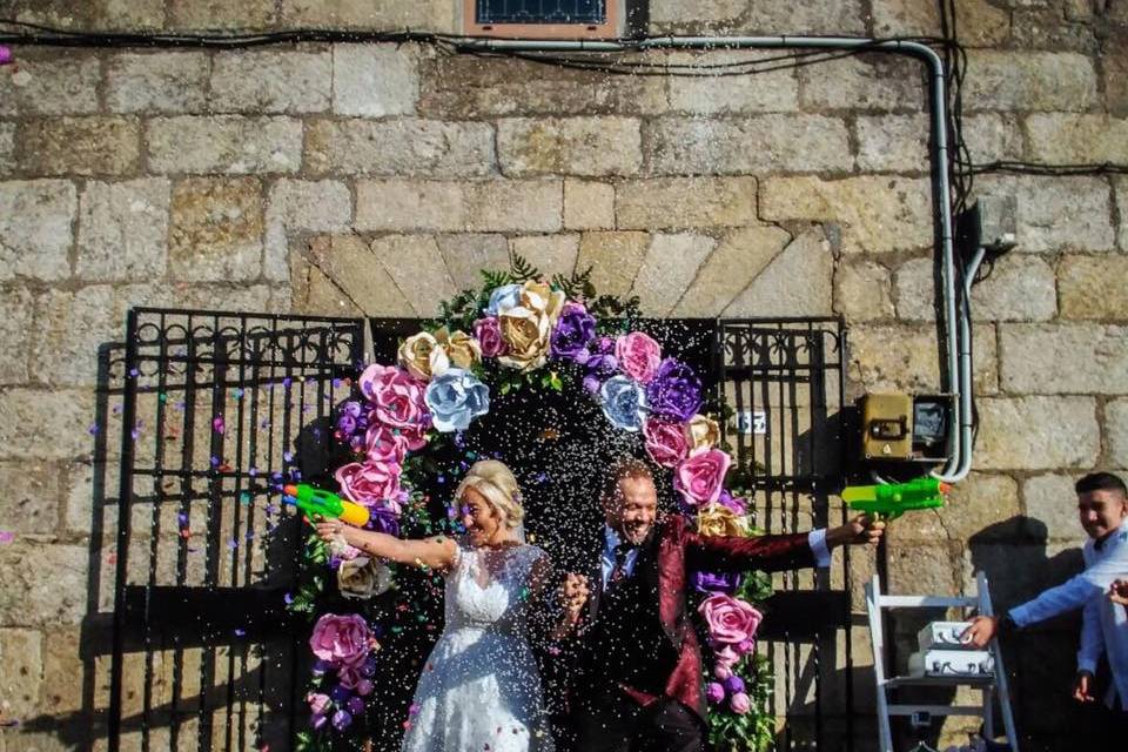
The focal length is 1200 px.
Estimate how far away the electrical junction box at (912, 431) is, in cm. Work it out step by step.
Edges: (859, 427), (954, 427)
Real size ≈ 36.0 cm
Apparent size = 954 - 859 = 95 px
Distance from the camera = focal length · real size / apparent size = 1200 · 36.0 / 95 = 454.7 cm
